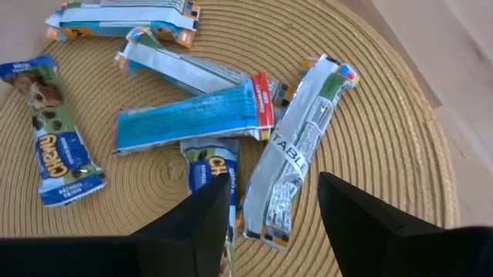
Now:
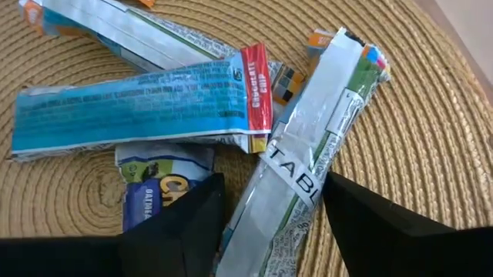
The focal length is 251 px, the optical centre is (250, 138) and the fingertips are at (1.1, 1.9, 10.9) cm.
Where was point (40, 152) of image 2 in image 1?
[134, 148]
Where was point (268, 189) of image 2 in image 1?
[270, 158]
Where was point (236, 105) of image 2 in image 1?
[250, 112]
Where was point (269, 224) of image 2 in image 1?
[271, 176]
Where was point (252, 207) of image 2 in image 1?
[262, 169]
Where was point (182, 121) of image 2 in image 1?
[219, 124]
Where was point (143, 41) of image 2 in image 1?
[191, 76]
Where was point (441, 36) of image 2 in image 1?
[391, 52]
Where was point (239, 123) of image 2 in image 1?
[252, 122]
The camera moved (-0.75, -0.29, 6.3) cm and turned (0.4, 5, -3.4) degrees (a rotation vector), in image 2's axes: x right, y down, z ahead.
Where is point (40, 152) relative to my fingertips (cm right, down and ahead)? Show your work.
In image 1: (134, 148)
Lens distortion: small
With the camera's turn undone = (134, 148) rotated by (-0.4, -5, 3.4) degrees = (106, 142)
Shift in x = 106 - 40 = 66 px
Pixels from centre = 106 - 250 = -144 px
Depth = (focal length · move right - pixels from centre · move ahead) / shift = (251 · (-0.75) - (-144) · 6.3) / 66 = (-188.25 - (-907.2)) / 66 = 718.95 / 66 = 10.9 cm
Right of the camera ≈ -9.3 cm
Down from the camera ≈ 0.6 cm
From the fingertips = (right, down, depth) - fingertips = (-9.3, 0.6, 10.9) - (1.1, 1.9, 10.9) = (-10.4, -1.3, 0.0) cm
Between the fingers? no
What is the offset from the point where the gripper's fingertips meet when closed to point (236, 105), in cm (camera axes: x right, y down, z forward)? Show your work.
In image 1: (250, 112)
Lens distortion: small
With the camera's turn undone = (250, 112) rotated by (-0.4, -5, 3.4) degrees = (230, 113)
Shift in y = 113 - 105 = 8 px, too small to triangulate
Estimated depth ≈ 9.5 cm
Right of the camera = (x - centre x) · depth / focal length = (236 - 250) · 9.5 / 251 = -0.5 cm
Down from the camera = (y - centre y) · depth / focal length = (105 - 138) · 9.5 / 251 = -1.2 cm
From the fingertips = (right, down, depth) - fingertips = (-0.5, -1.2, 9.5) - (1.1, 1.9, 10.9) = (-1.6, -3.1, -1.4) cm
Between the fingers? no
